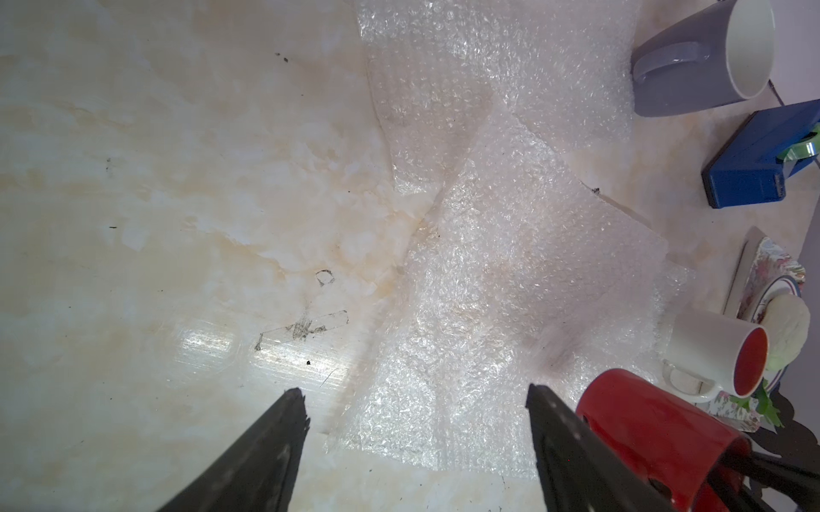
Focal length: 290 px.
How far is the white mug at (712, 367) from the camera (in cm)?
35.8
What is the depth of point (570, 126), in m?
0.290
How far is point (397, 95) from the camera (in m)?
0.225
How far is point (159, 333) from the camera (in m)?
0.189
